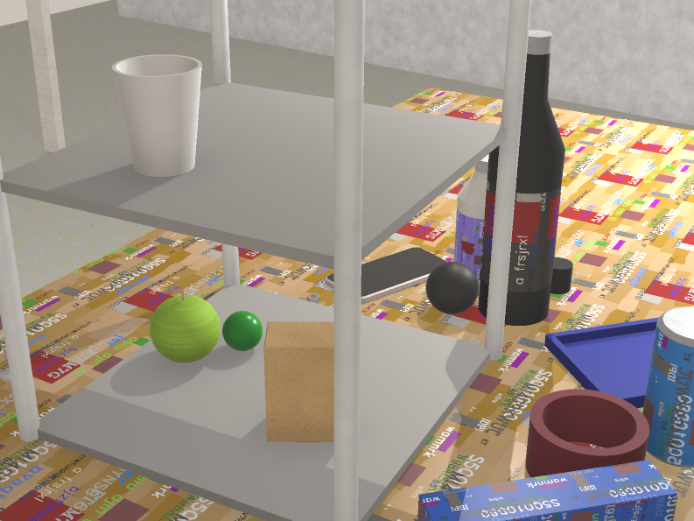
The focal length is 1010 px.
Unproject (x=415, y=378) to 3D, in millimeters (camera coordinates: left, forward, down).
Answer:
(-65, 958, 112)

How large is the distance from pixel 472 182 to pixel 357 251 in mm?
489

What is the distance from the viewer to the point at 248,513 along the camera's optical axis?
2.604ft

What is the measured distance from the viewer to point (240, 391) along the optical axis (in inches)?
36.83

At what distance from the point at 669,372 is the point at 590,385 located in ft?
0.442

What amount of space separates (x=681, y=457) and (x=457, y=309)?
301mm

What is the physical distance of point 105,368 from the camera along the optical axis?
3.246ft

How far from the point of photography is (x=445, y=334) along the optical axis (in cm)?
105.3

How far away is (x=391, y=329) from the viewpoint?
41.07 inches

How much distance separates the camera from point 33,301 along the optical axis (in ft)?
3.655

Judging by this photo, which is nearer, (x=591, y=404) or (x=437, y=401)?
(x=591, y=404)

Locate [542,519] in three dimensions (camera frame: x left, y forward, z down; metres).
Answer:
(-0.141, 0.732, 0.188)

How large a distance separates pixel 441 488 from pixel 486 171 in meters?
0.400

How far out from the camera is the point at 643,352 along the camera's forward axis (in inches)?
40.05

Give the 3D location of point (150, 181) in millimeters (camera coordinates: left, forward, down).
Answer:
(152, 780, -61)

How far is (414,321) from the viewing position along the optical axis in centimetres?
107.8

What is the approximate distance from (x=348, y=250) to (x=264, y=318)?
435 millimetres

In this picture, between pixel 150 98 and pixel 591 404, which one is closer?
pixel 150 98

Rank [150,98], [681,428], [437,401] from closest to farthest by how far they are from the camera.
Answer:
1. [150,98]
2. [681,428]
3. [437,401]

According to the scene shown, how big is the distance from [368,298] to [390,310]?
0.031 m

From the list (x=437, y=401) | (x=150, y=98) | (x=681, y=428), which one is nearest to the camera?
(x=150, y=98)

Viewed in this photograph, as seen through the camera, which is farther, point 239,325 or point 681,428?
point 239,325

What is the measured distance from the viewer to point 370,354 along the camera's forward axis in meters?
0.998
